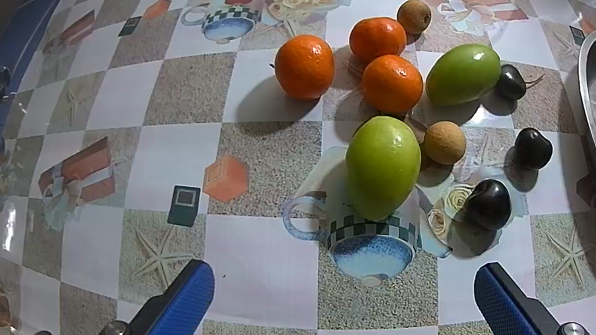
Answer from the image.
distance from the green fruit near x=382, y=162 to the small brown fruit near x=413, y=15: 12.5 cm
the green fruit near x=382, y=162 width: 3.8 cm
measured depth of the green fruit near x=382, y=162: 15.1 cm
